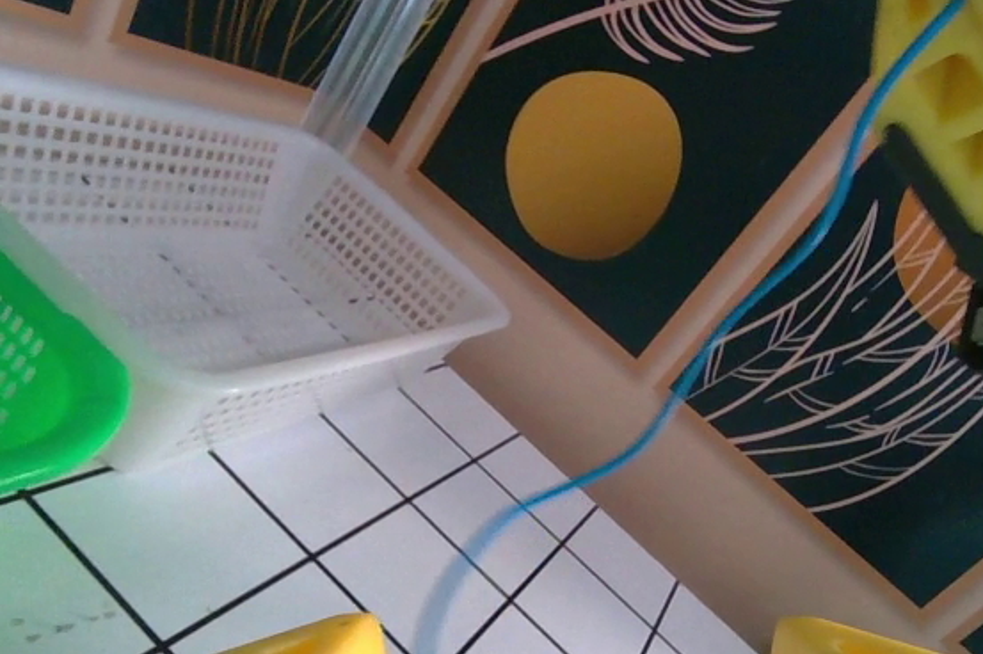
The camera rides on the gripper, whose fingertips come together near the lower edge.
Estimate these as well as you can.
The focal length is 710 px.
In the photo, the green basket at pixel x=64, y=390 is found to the left of the gripper.
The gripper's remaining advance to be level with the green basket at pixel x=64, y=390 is 182 millimeters.
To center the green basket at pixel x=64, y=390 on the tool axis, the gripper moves 204 millimeters left and 51 millimeters down.
